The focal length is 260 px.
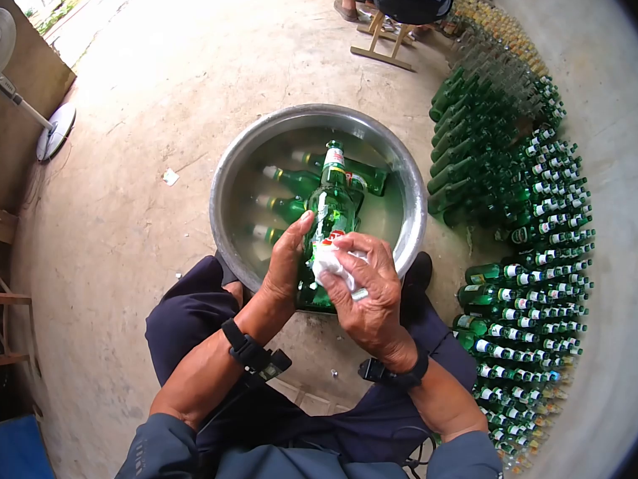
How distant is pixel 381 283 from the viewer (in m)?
0.262

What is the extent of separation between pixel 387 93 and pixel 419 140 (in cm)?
25.0

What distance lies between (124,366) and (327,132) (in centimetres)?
106.7

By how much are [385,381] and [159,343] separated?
1.055 feet

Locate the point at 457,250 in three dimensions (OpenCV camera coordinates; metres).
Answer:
(0.516, 0.041, 0.857)

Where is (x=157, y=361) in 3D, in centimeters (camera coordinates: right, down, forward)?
(-23.9, 18.7, 30.2)

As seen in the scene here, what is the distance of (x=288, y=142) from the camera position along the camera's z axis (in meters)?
0.617

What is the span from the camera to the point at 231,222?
54.2 centimetres

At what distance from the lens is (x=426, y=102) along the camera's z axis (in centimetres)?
97.2

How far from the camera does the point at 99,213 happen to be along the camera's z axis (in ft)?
2.483

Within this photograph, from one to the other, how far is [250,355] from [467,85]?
1.130 metres

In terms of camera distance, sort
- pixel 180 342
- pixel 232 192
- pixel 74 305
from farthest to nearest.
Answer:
pixel 74 305 > pixel 232 192 > pixel 180 342

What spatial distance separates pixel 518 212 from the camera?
77.7 centimetres

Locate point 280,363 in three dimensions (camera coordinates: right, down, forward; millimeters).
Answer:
(-50, 171, 323)

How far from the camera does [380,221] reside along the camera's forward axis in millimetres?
614

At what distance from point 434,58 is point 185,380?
5.301 feet

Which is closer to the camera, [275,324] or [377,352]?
[377,352]

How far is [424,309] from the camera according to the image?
22.80 inches

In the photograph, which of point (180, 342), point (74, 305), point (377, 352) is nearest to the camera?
point (377, 352)

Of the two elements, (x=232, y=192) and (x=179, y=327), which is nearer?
(x=179, y=327)

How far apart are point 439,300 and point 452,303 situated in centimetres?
5.6

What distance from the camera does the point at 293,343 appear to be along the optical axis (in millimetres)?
759
